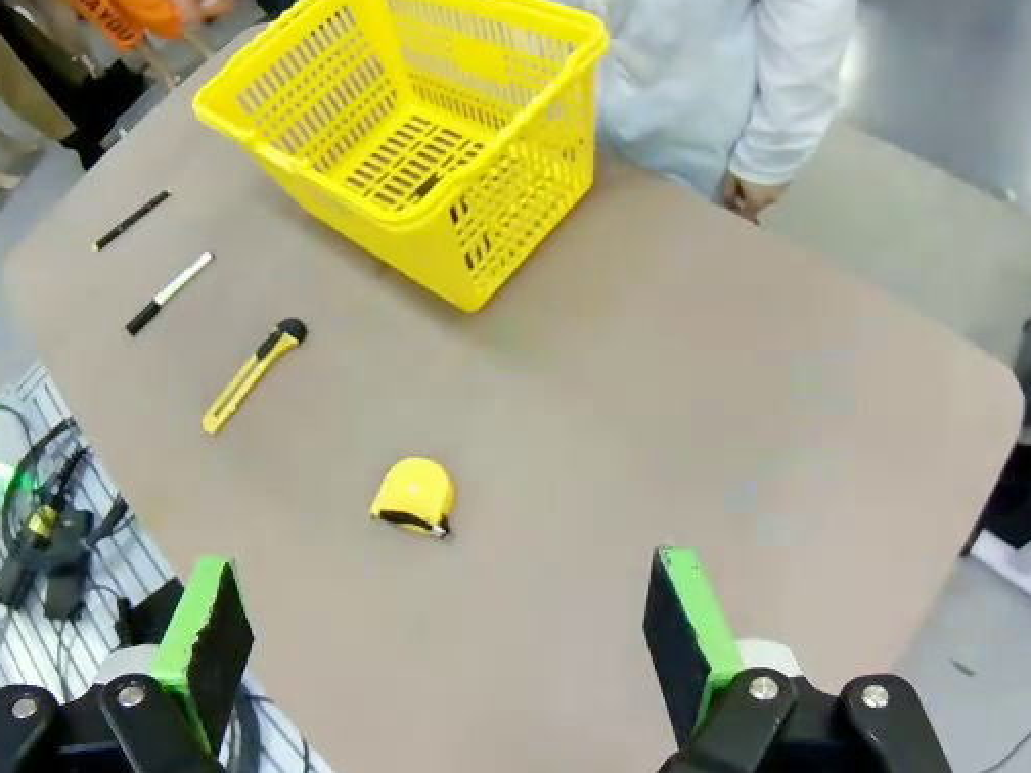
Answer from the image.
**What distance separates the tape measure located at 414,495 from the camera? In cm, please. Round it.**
59 centimetres

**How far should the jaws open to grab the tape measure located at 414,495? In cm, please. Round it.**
6 centimetres

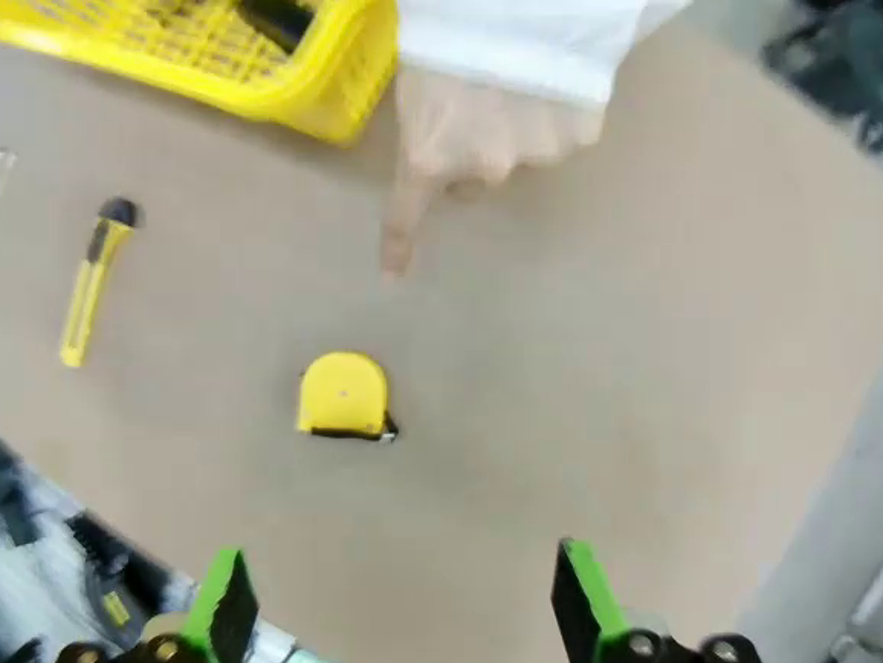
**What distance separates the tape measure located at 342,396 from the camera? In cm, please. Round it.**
37 centimetres

